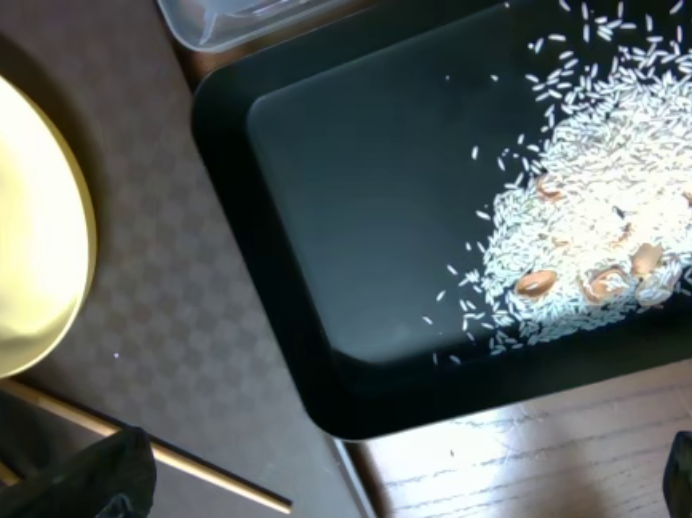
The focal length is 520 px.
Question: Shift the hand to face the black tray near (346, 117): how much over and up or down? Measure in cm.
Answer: left by 3.0 centimetres, then up by 4.0 centimetres

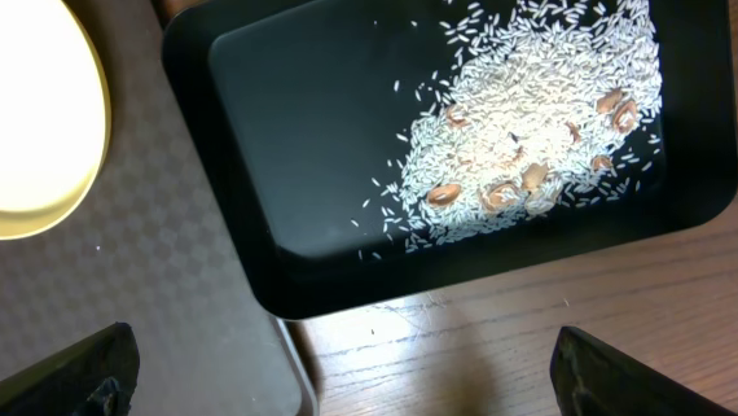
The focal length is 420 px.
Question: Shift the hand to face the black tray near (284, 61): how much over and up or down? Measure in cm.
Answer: left by 3.5 centimetres, then up by 4.6 centimetres

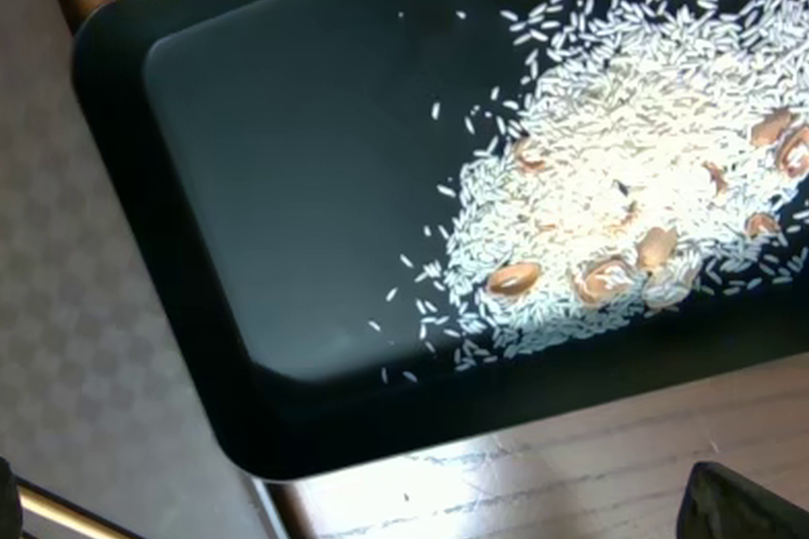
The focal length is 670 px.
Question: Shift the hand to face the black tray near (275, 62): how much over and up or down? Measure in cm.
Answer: left by 2.7 centimetres, then up by 3.8 centimetres

